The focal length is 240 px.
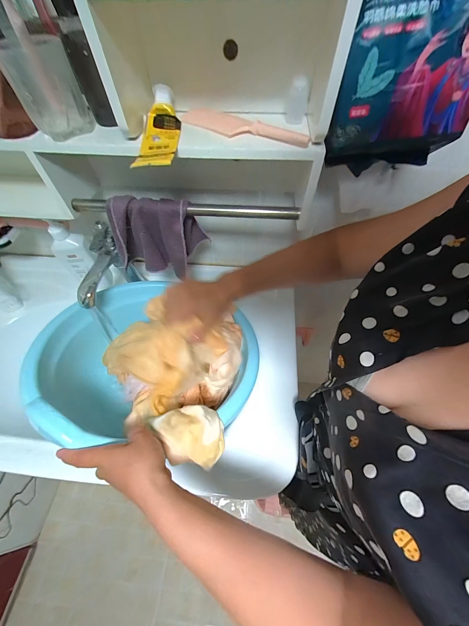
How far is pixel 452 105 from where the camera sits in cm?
26.0

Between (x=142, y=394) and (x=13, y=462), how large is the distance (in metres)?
0.24

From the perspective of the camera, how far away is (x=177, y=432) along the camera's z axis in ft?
1.08

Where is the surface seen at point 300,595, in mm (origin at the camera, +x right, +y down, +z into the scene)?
(52, 224, 193)

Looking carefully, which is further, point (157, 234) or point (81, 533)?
point (81, 533)

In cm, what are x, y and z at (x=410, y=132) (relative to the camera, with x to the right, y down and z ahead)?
(20.4, -20.9, 28.2)

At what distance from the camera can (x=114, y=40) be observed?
26.0 cm

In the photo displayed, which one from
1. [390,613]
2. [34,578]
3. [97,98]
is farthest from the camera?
[34,578]

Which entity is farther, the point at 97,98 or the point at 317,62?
the point at 97,98

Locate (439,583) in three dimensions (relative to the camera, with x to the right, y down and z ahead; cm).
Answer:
(10.5, 13.8, 12.4)

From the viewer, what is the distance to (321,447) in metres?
0.30

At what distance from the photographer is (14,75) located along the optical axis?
274 mm

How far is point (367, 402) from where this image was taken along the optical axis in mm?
198

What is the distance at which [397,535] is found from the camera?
0.14 meters

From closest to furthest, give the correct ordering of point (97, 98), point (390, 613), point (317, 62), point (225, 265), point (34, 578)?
point (390, 613)
point (317, 62)
point (97, 98)
point (225, 265)
point (34, 578)

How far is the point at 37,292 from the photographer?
0.64 m

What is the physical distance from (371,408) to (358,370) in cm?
3.2

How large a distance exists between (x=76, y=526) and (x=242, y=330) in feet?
3.57

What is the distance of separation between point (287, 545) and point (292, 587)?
3.3 cm

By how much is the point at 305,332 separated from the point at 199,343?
54.4 cm

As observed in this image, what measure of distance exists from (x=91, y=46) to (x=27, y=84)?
4.14 inches

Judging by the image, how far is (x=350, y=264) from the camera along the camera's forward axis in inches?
14.57

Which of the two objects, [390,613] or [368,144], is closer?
[390,613]
